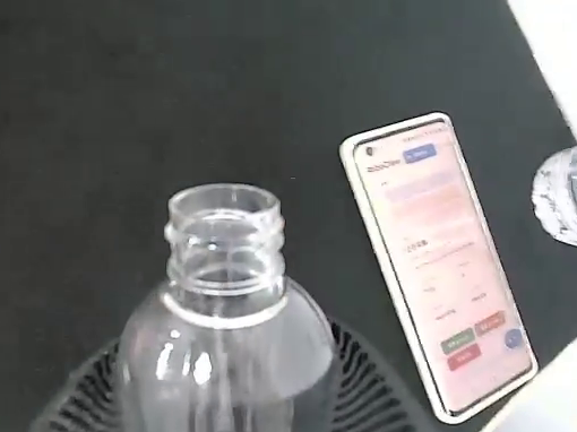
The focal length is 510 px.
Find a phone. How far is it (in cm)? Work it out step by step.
Pixel: (440, 260)
Endpoints: (390, 125), (490, 404)
Size in the image = sqrt((490 - 390)^2 + (404 - 125)^2) = 296 px
Real size ≈ 16.5 cm
Distance from the camera = focal length * real size / size in the image = 510 * 16.5 / 296 = 28.4 cm
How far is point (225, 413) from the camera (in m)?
0.097
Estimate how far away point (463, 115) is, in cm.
30.3
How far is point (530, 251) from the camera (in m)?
0.313
